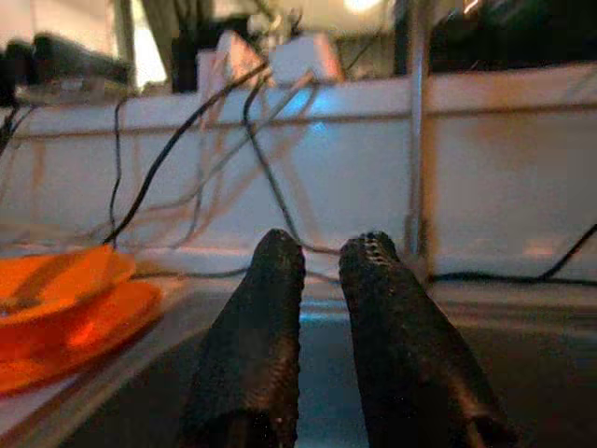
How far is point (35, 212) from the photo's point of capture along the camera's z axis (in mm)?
563

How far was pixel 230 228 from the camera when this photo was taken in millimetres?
509

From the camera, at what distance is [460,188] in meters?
0.432

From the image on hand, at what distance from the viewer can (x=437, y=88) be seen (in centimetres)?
39.7

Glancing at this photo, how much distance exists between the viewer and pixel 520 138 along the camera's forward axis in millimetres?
404

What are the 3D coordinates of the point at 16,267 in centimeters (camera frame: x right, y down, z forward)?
(-31.5, 5.4, 41.5)

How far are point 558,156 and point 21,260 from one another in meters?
0.607

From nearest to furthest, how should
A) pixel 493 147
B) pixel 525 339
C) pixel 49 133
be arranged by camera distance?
1. pixel 525 339
2. pixel 493 147
3. pixel 49 133

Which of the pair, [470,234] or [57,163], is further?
[57,163]

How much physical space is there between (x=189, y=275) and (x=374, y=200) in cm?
26.8

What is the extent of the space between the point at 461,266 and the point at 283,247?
41.7 cm

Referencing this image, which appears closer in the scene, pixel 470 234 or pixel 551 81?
pixel 551 81

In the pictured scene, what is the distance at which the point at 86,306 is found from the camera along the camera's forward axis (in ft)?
1.040

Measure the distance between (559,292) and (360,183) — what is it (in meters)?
0.248

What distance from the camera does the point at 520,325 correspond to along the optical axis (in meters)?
0.356

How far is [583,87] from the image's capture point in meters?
0.371

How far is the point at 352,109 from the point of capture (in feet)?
1.404

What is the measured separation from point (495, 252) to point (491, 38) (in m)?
0.258

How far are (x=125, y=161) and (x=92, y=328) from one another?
24.0 cm

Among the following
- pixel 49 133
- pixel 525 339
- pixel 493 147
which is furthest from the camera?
pixel 49 133

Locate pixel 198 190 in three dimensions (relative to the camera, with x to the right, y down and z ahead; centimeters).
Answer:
(-13.4, -3.9, 50.1)

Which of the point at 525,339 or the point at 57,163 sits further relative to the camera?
the point at 57,163

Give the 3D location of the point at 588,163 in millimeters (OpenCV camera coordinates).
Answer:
(310, -60, 394)
